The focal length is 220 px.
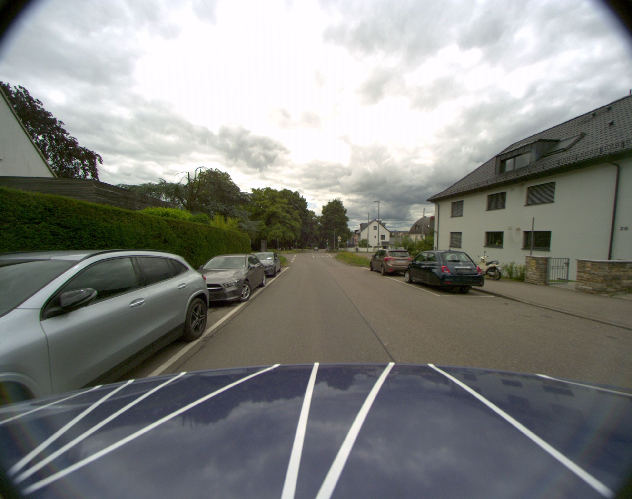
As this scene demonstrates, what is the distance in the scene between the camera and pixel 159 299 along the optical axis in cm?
310

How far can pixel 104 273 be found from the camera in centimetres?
248

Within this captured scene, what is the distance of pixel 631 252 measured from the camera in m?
9.63

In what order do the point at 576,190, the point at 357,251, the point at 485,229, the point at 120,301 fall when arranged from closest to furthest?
the point at 120,301, the point at 576,190, the point at 485,229, the point at 357,251

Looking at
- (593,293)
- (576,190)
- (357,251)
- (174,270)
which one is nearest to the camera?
(174,270)

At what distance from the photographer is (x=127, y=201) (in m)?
12.4

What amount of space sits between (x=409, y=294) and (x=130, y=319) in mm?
7834

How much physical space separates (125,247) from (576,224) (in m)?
19.7

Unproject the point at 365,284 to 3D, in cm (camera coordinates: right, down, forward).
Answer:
(227, 154, 1036)

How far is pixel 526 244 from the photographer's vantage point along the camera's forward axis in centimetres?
1420

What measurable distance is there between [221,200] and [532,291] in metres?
29.6

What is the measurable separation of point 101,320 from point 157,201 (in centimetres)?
1667

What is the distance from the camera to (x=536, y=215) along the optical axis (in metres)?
13.4

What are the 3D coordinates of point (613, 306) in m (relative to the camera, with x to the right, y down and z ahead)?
(8.41, 1.54, 6.30)

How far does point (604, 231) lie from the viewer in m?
10.4

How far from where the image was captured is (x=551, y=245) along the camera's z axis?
12.6 metres

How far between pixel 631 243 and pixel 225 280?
54.4 feet

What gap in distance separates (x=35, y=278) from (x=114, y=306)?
2.69 ft

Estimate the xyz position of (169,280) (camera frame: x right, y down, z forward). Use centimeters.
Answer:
(-233, 45, 349)

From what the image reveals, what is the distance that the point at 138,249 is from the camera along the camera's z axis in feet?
22.8

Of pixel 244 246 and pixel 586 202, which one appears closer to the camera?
pixel 586 202

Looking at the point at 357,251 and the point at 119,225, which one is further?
the point at 357,251

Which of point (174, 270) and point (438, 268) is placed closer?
point (174, 270)
